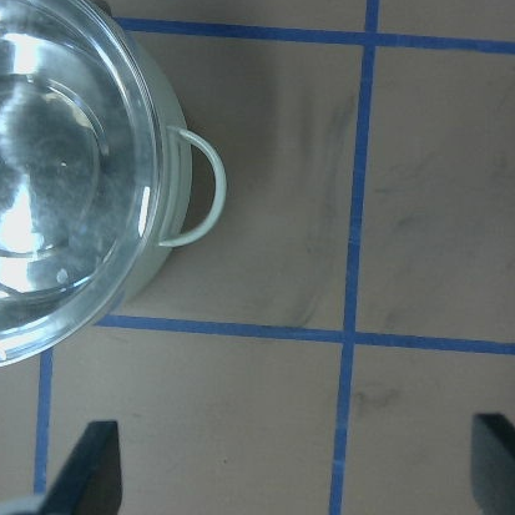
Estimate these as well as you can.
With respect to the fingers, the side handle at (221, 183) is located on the left.
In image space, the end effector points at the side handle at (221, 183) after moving up.
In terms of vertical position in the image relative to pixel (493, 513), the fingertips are further up.
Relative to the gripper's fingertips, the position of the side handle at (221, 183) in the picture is higher.
